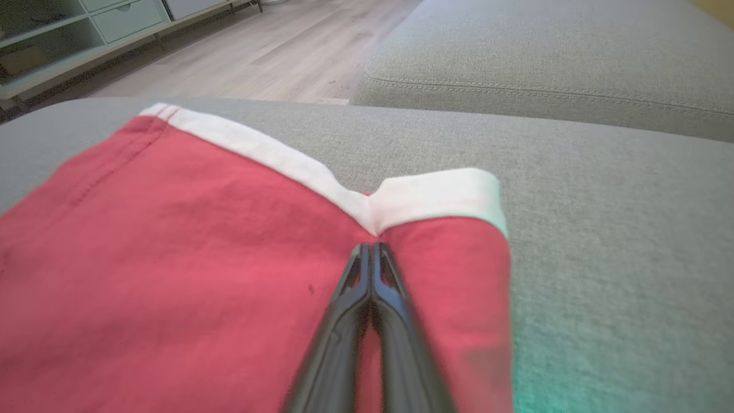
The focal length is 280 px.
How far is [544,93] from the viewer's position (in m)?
0.312

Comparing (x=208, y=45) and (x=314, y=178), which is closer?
(x=314, y=178)

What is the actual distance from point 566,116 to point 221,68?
1679mm

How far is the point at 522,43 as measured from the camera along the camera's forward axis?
1.125ft

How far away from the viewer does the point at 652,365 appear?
0.263 feet

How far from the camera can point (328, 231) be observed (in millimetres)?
111

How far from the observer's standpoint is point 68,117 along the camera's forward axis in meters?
0.293

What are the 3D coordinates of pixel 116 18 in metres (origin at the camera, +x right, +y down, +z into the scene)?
(-1.357, -1.142, 1.435)

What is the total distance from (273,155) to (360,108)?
13.2 cm

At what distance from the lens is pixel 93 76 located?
1.663 metres

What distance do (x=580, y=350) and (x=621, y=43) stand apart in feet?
1.384

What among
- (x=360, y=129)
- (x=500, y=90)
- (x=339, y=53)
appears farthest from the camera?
(x=339, y=53)

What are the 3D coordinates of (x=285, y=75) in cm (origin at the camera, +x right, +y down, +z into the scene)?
(-38.1, -72.0, 131.0)

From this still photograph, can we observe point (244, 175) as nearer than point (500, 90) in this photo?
Yes

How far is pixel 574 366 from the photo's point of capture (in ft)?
0.269

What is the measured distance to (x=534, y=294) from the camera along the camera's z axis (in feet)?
0.323

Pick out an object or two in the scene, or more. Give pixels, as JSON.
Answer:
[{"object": "white band", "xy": [424, 198]}, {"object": "garment", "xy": [200, 240]}]

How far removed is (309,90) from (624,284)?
4.180 ft
